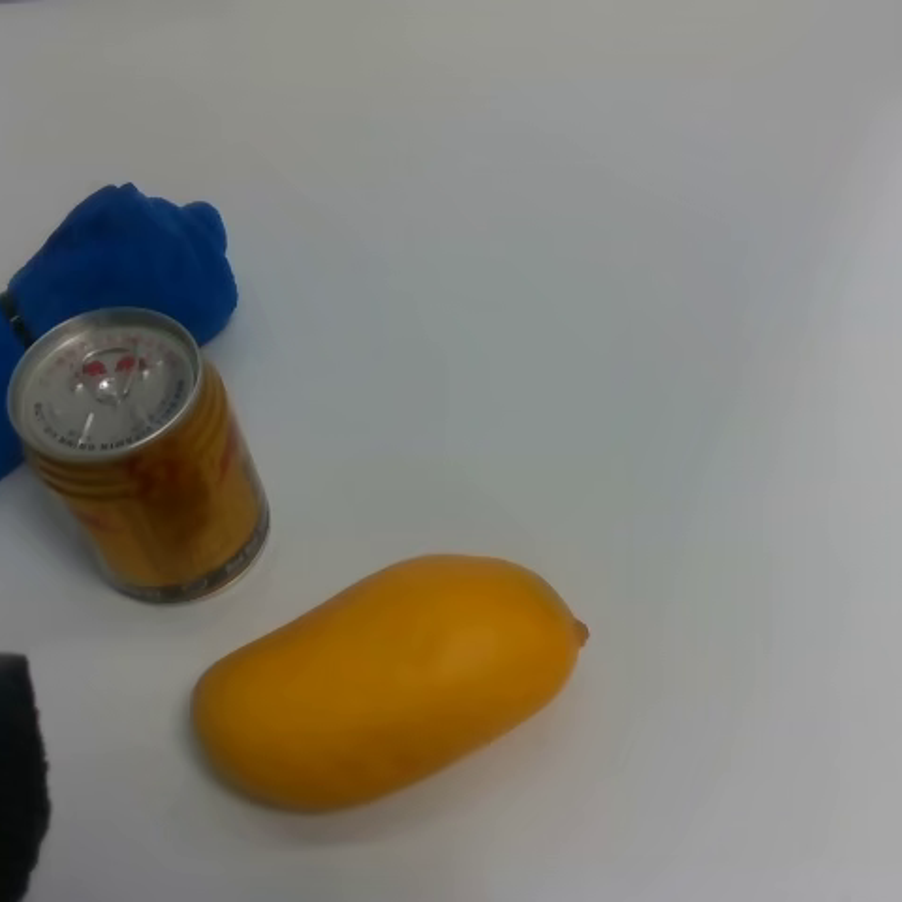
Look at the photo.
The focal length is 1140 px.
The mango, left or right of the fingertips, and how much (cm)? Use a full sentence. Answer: With respect to the gripper tips, the lateral displacement of the mango is 2.0 cm to the left.
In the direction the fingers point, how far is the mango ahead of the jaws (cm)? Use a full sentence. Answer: The fingertips would come level with the mango after a forward move of 19.6 cm.
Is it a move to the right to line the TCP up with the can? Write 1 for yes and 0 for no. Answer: 0
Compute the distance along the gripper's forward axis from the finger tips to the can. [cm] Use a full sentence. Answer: For the fingertips to be even with the can, the arm must advance 23.5 cm.
